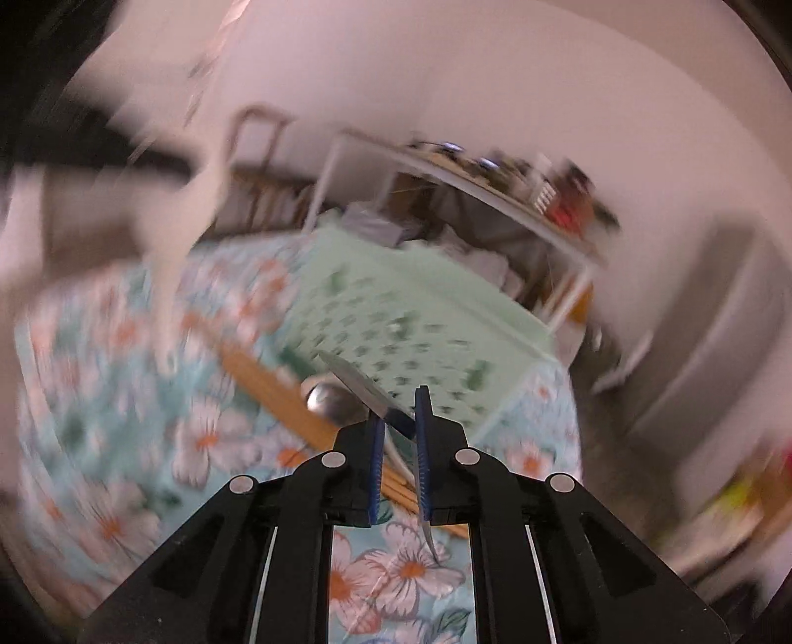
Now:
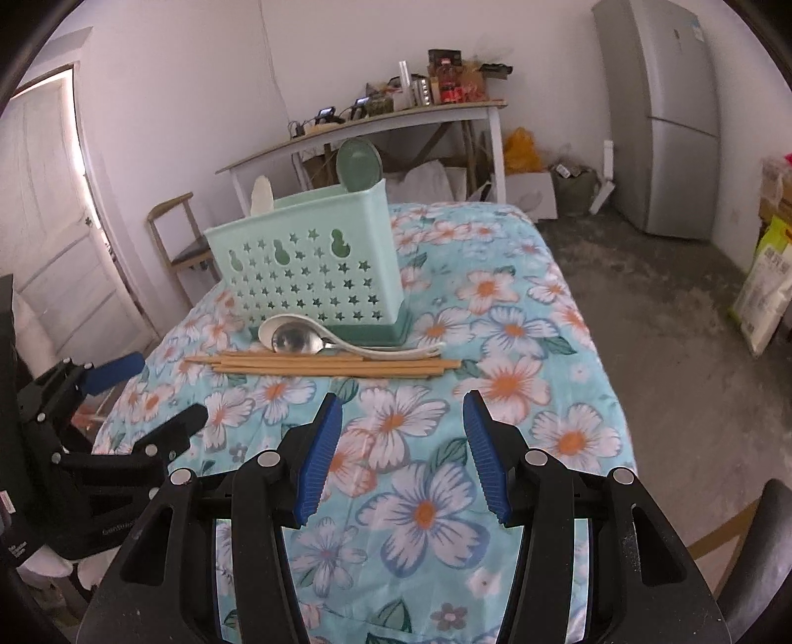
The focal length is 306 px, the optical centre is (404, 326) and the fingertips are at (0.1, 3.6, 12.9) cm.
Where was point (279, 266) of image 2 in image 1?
[386, 334]
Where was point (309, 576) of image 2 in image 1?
out of view
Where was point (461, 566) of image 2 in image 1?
out of view
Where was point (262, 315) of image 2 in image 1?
[314, 350]
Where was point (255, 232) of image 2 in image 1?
[394, 280]
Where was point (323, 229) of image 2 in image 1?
[475, 350]
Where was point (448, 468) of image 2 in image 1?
[448, 635]
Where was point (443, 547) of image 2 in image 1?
out of view
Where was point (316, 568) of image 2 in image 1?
out of view
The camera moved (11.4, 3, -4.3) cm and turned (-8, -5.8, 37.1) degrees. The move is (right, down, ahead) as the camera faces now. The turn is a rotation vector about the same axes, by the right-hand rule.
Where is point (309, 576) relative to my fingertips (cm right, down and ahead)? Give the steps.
Same point in image 1: out of view, so can't triangulate
Depth ≈ 12.1 cm
Right of the camera ≈ -5.4 cm
Down from the camera ≈ 14.0 cm
From the fingertips = (right, down, depth) − fingertips = (-5.4, 14.0, 12.1) − (0.1, 3.6, 12.9) = (-5.5, 10.4, -0.8) cm
Between the fingers? no
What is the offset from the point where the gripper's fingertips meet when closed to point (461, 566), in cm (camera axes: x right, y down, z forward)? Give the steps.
Same point in image 1: out of view, so can't triangulate
Depth ≈ 11.8 cm
Right of the camera ≈ 2.9 cm
Down from the camera ≈ 12.3 cm
From the fingertips = (right, down, depth) − fingertips = (2.9, 12.3, 11.8) − (0.1, 3.6, 12.9) = (2.8, 8.7, -1.1) cm
Between the fingers? no
